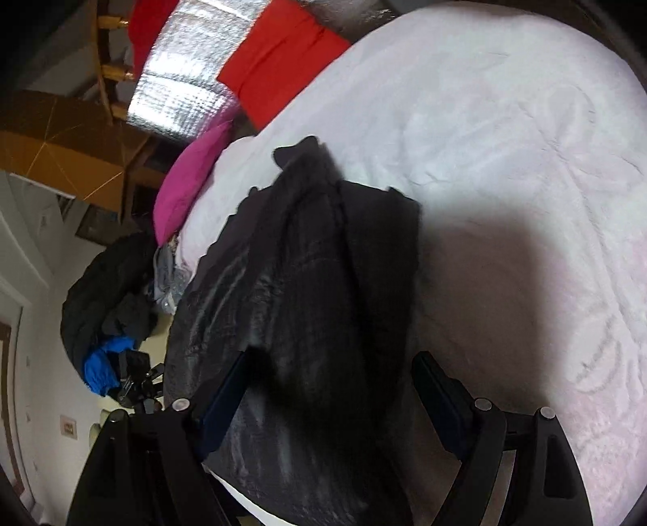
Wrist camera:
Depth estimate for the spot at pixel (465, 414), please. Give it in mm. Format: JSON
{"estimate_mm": 64}
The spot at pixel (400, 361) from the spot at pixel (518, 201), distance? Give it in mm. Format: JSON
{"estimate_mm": 97}
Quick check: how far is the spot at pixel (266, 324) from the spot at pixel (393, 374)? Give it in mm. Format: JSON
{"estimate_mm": 64}
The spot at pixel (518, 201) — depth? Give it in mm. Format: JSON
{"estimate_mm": 88}
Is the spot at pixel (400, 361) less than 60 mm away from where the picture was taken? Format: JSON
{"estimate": false}
